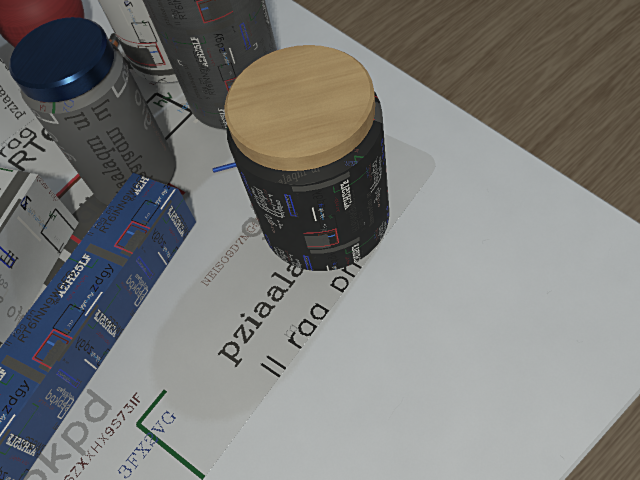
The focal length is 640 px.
Camera distance of the jar located at (311, 154)? Answer in a sentence.
=> It's 323 mm away.
Guess how far the surface at (45, 18) is from the lens. Tell me briefly.
=> About 531 mm from the camera.
Is the surface at (395, 170) less than 800 mm out from the lens? Reply YES or NO.
=> YES
closest to cam between the surface at (198, 370) and the surface at (334, 116)? Tell me briefly.
=> the surface at (334, 116)
How far is the surface at (231, 11) from me, looking through this camera? Tell me briefly.
=> About 411 mm.
Tell me the distance from the viewpoint to the surface at (7, 278). Answer in a sentence.
=> Its depth is about 416 mm.
How far back from the lens is the surface at (494, 215)? Tell me briefly.
=> Roughly 431 mm from the viewpoint.
what is distance between the surface at (45, 18) and the jar located at (311, 154)
Answer in a sentence.
=> I get 337 mm.
